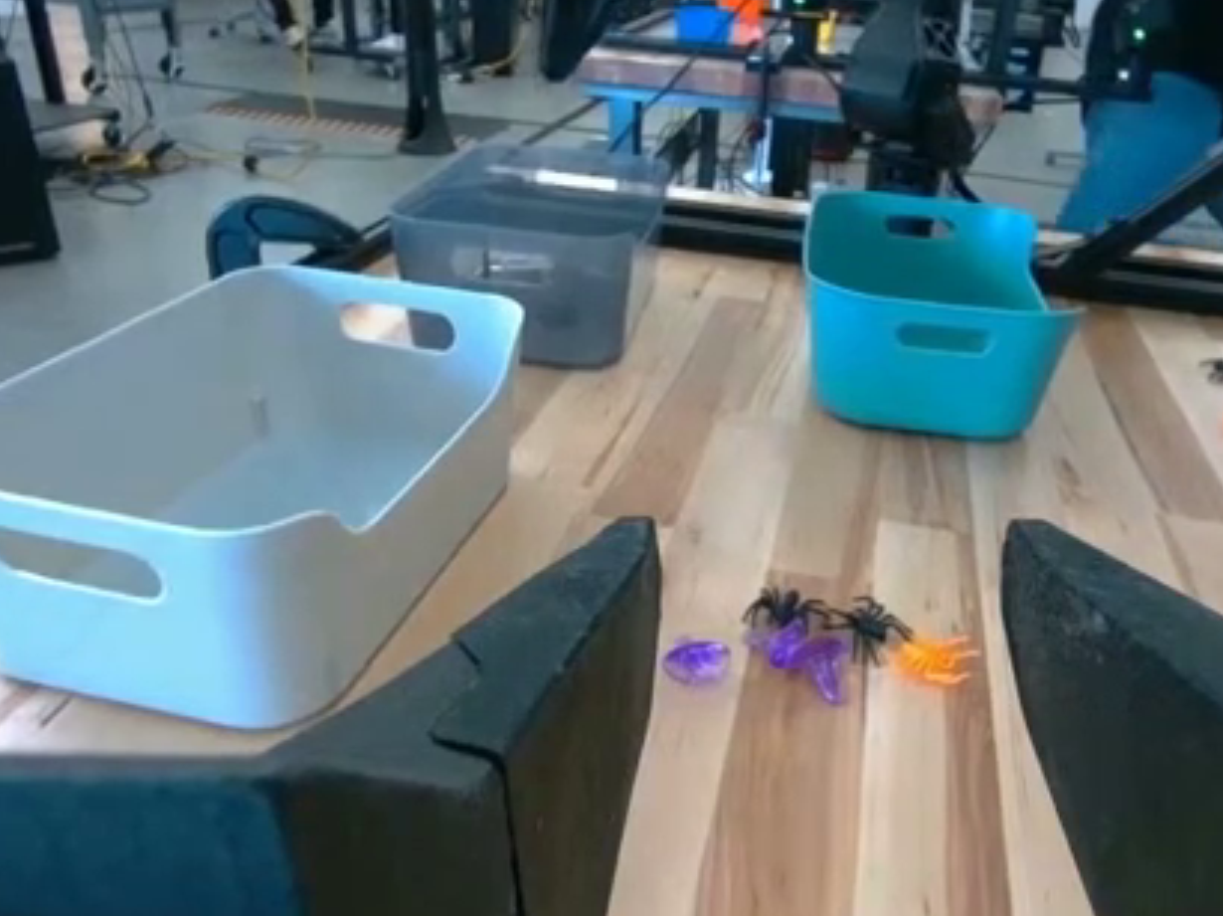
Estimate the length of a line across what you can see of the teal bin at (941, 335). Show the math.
Actual size ≈ 13.1 cm
Opposite edges: (810, 301), (1073, 334)
Apparent size = sqrt((1073 - 810)^2 + (334 - 301)^2) = 265 px
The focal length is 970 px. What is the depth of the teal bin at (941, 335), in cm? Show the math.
Depth = focal length * actual size / apparent size = 970 * 13.1 / 265 = 48.0 cm
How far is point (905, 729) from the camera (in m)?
0.327
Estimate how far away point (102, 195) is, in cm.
353.1
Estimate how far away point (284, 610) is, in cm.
28.3
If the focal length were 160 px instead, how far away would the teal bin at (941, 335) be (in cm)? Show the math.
Depth = focal length * actual size / apparent size = 160 * 13.1 / 265 = 7.9 cm
